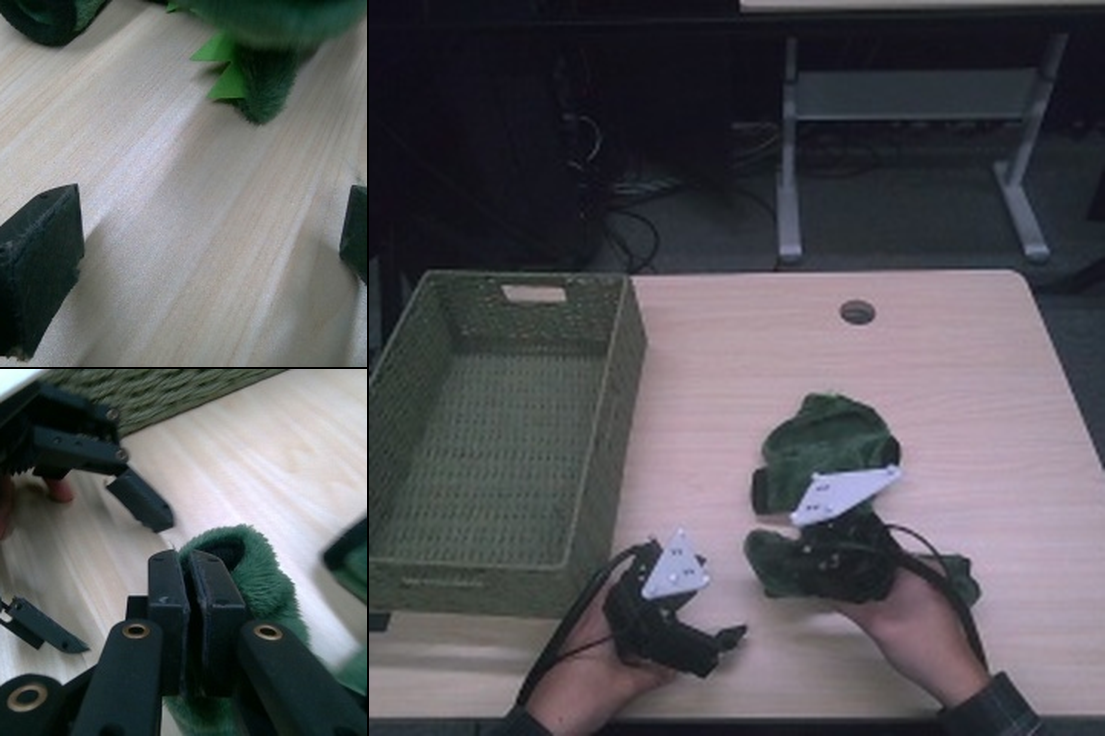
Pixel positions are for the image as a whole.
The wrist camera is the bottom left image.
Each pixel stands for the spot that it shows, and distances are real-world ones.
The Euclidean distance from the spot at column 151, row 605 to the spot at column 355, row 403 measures twenty-six centimetres.
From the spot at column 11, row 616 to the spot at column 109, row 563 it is seven centimetres.
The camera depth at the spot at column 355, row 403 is twenty-six centimetres.
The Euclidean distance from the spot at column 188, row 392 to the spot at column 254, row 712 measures twenty-four centimetres.
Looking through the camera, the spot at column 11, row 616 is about fourteen centimetres away.
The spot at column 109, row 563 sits nineteen centimetres from the camera.
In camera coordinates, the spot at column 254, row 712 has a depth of seven centimetres.
